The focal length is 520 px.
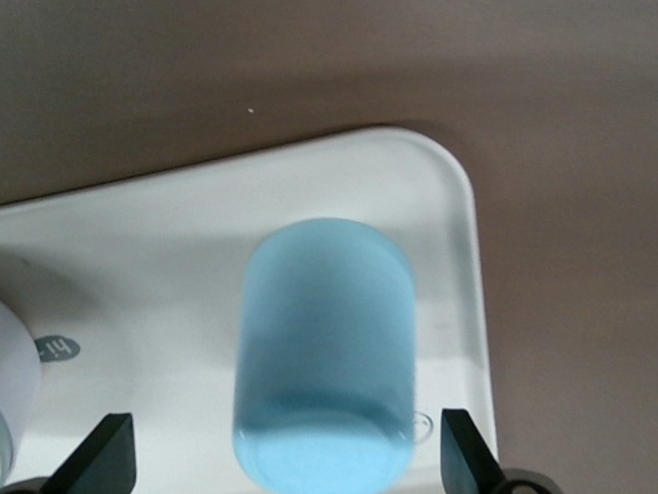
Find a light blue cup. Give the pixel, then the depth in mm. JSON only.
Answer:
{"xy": [326, 359], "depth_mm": 154}

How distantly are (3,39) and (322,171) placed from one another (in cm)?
12.3

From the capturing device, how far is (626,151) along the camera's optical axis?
0.198m

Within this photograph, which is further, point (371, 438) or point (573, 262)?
point (573, 262)

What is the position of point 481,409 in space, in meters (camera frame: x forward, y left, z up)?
(0.266, -0.077, -0.082)

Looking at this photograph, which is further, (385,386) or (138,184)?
(138,184)

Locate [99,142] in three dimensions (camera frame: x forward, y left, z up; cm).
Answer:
(19.7, 8.9, 4.1)

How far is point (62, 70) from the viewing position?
183mm

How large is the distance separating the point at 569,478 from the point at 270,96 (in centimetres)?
26.9

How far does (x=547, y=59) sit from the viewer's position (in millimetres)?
181

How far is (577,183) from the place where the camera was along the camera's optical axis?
0.674ft

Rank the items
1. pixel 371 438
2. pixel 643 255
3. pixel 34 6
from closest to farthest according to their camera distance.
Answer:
pixel 371 438 < pixel 34 6 < pixel 643 255

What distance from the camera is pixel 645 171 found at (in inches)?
7.98

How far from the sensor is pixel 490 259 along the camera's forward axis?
0.734 feet

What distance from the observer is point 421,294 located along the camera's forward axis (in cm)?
23.0

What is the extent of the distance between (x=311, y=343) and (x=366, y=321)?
22 mm

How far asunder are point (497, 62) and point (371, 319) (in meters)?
0.101

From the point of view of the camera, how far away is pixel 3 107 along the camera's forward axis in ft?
0.622
